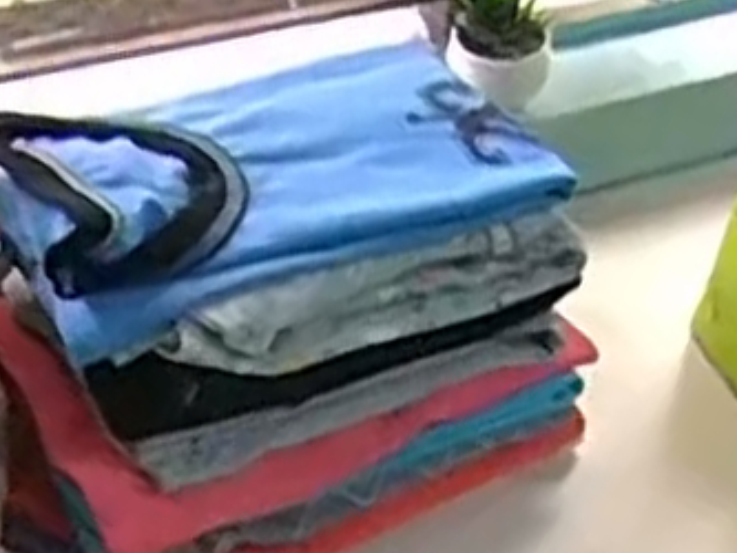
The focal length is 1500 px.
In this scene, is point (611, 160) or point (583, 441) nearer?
point (583, 441)

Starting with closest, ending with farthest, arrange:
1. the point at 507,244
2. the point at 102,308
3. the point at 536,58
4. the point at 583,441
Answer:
the point at 102,308
the point at 507,244
the point at 583,441
the point at 536,58

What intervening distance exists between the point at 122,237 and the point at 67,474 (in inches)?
4.35

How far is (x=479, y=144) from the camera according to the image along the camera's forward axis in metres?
0.717

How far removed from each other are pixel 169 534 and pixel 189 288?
0.102 m

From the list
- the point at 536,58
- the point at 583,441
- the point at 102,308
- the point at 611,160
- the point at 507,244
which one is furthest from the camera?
the point at 611,160

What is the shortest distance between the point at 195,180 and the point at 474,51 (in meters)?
0.240

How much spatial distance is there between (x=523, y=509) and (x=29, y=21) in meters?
0.389

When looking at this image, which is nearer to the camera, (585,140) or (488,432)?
(488,432)

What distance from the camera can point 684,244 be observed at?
961mm

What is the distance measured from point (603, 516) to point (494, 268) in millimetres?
145

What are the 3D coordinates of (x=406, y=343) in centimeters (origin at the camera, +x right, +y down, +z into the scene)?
(1.7, 3.0, 67.0)

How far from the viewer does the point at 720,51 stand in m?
1.009

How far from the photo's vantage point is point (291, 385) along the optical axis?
65.1cm

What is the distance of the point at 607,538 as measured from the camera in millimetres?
733

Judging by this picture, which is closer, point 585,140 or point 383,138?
point 383,138

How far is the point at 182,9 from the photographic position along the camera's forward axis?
0.916 metres

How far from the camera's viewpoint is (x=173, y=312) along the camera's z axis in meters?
0.620

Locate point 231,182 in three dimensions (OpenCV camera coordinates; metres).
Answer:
(-0.061, -0.042, 0.673)

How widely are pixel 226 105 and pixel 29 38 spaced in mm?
185

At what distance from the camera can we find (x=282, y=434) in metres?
0.658

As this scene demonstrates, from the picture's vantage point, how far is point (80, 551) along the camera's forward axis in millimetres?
642

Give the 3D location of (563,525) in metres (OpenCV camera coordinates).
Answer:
(0.096, 0.123, 0.739)
